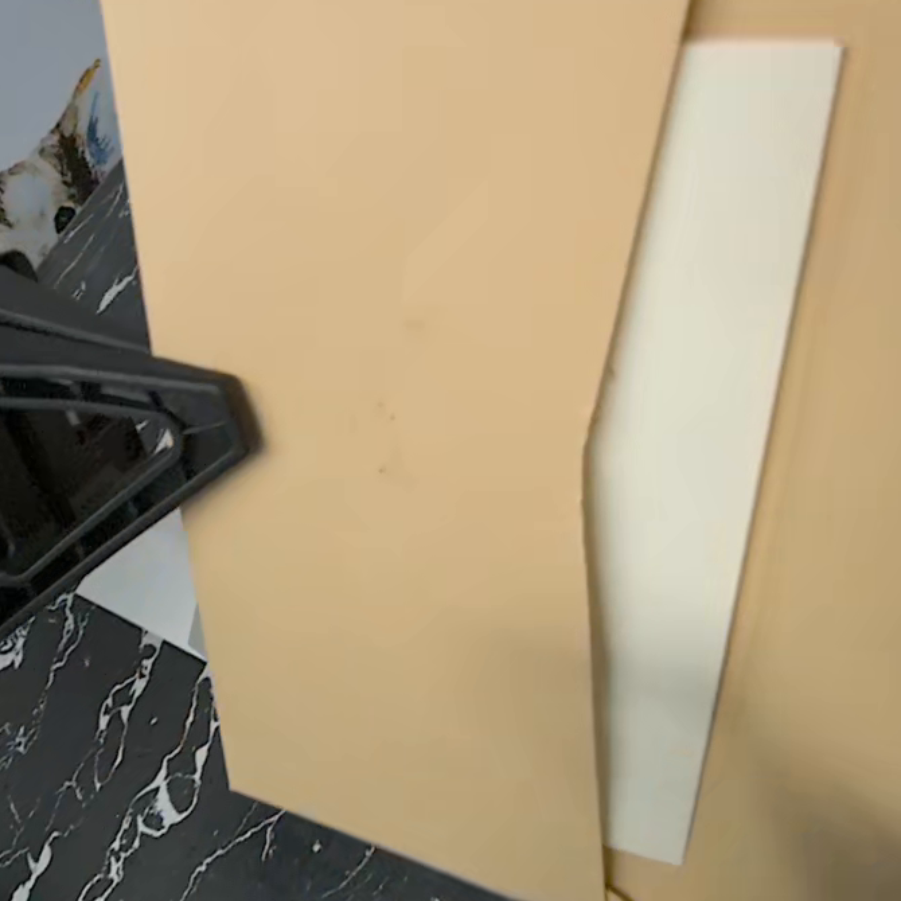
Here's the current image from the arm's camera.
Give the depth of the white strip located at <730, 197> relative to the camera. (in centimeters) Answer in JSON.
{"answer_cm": 11.0}
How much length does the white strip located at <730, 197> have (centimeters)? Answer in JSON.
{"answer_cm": 12.1}
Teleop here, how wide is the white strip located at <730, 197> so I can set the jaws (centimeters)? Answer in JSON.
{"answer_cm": 2.3}
